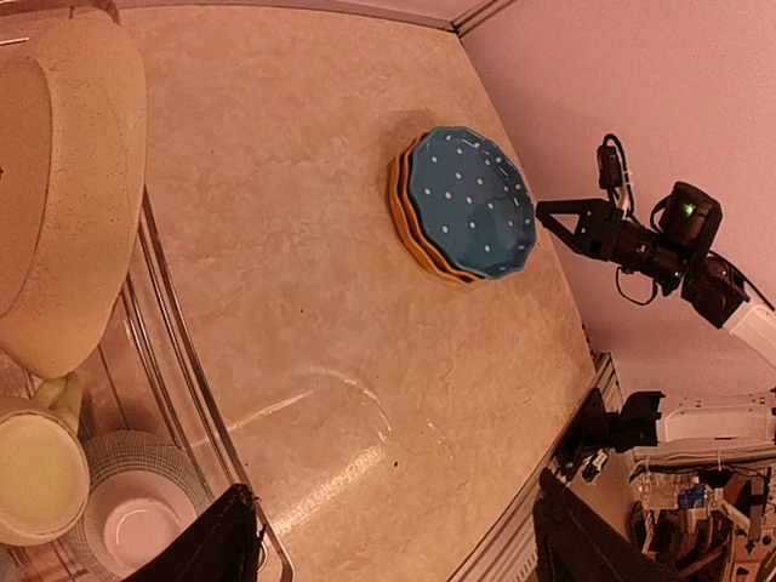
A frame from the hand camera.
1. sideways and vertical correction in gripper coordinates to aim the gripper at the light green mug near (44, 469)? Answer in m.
left 0.152 m and down 0.042 m
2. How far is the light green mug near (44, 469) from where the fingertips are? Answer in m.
0.160 m
